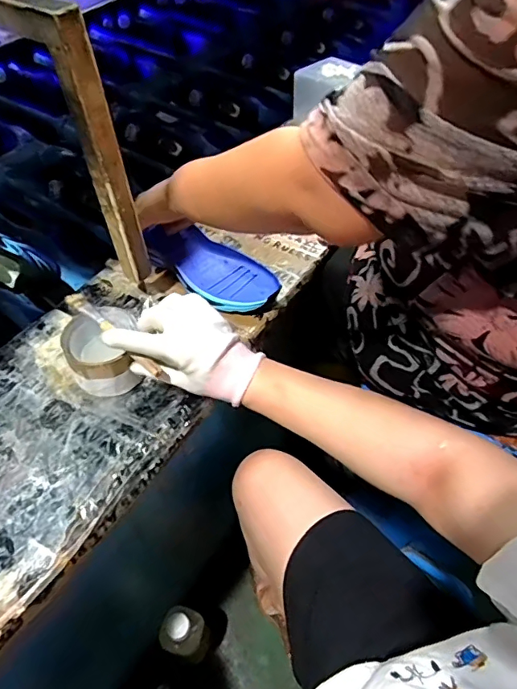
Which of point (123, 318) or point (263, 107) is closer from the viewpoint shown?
point (123, 318)

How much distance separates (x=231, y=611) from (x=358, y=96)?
928 mm

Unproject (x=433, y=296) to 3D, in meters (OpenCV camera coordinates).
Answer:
(0.175, -0.048, 0.477)

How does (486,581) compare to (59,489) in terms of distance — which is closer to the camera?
(486,581)

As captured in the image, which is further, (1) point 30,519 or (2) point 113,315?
(2) point 113,315

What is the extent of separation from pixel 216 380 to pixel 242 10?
925mm

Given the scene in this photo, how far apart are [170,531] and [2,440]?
42.7 centimetres

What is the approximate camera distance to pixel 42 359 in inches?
20.60

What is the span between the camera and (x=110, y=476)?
440mm

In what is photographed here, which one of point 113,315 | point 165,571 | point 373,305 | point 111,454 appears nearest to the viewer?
point 111,454

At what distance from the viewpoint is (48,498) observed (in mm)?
430

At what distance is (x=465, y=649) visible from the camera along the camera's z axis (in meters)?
0.283

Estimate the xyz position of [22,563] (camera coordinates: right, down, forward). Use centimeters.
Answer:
(-19.7, 18.3, 39.3)

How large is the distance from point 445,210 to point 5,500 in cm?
44.6

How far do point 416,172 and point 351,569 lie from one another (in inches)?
15.18

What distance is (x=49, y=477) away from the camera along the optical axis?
443mm

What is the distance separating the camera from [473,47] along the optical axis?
11.12 inches

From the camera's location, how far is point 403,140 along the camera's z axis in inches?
12.87

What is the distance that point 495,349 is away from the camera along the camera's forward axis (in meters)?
0.454

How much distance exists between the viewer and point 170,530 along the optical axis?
2.670 feet

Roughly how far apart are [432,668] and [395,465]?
14.3 cm

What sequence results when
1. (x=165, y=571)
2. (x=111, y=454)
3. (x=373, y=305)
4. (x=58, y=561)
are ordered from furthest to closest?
1. (x=165, y=571)
2. (x=373, y=305)
3. (x=111, y=454)
4. (x=58, y=561)

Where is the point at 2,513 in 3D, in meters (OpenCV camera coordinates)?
(-0.229, 0.151, 0.423)
